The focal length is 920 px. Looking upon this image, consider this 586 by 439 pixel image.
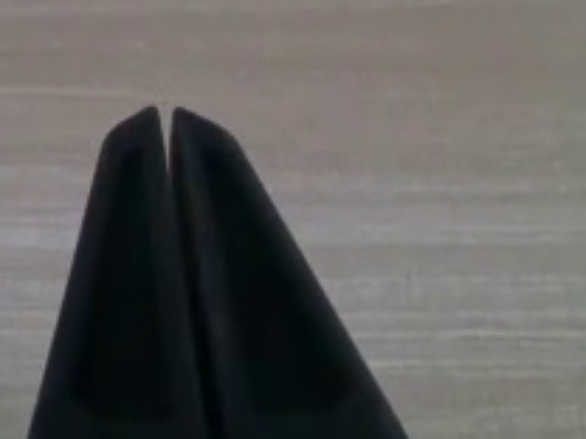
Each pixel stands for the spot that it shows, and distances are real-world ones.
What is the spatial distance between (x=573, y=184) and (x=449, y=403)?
0.129m

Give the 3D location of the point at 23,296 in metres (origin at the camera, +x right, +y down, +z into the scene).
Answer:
(-0.114, 0.034, 0.379)

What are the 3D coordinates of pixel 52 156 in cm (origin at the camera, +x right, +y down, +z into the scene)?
(-11.2, -2.9, 41.6)

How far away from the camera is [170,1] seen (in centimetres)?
47.7

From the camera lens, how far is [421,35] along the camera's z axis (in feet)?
1.611

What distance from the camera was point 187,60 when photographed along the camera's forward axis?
0.457 metres

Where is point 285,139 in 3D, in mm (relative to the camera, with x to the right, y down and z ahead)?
(-5, -38, 444)

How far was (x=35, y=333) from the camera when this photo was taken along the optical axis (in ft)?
1.224

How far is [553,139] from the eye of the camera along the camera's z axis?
47.3 cm

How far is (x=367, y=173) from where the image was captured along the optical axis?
0.443 metres

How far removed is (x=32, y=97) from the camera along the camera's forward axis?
43.1cm

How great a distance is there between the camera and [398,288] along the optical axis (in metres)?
0.417

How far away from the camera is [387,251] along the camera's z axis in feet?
1.393
